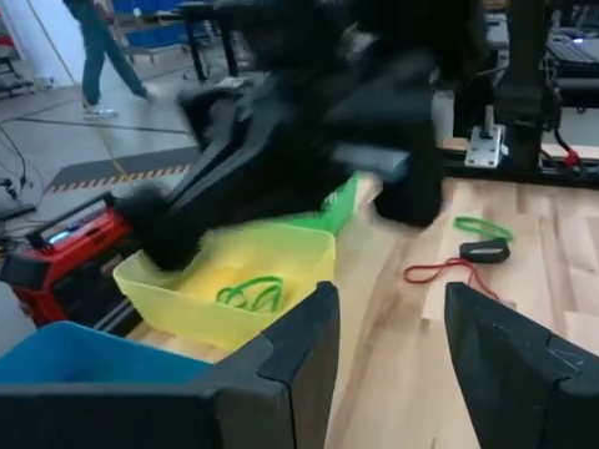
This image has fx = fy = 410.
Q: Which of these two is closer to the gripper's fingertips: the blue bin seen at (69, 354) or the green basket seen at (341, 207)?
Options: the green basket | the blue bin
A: the blue bin
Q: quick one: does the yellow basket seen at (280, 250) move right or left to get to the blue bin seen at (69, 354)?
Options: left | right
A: left
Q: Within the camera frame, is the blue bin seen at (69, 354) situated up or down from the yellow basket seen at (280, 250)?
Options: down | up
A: down
